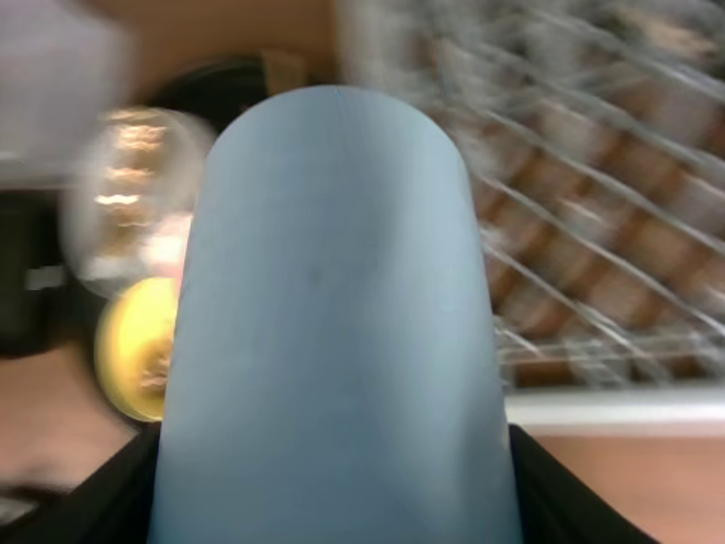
1. Pixel column 467, row 473 closer than 4 cm to the lens? Return a boolean.
False
2. Say whether the cup seen at column 334, row 302 is located less than 10 cm from the camera that shot this. Return a boolean.
True
3. Camera-to-pixel column 304, row 422 range?
6.6 cm.
4. how far apart the cup seen at column 334, row 302 and pixel column 323, row 177
2.2 cm.
